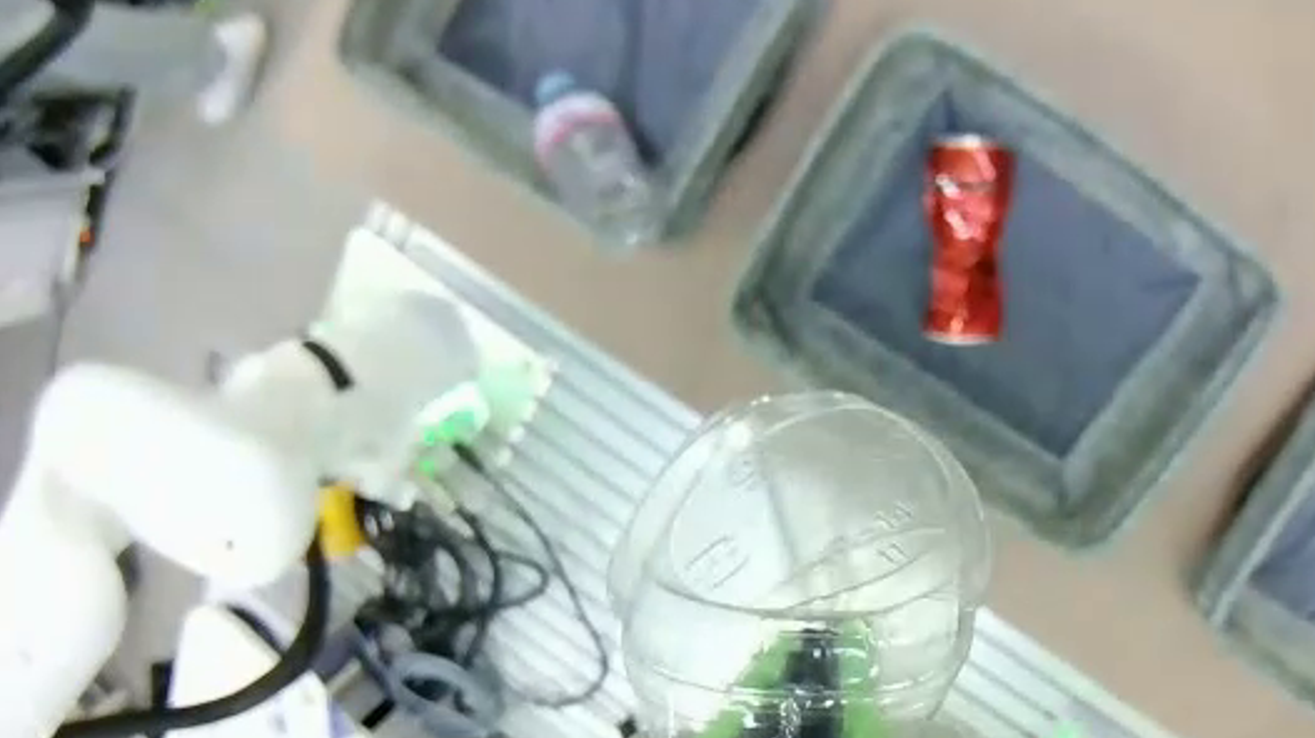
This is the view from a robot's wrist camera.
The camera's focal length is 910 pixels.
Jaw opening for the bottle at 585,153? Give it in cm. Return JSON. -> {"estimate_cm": 5.6}
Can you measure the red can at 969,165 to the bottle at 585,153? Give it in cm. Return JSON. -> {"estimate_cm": 22.6}
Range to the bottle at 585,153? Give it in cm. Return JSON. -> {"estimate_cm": 51.0}
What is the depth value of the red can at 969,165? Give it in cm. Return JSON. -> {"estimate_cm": 51.5}
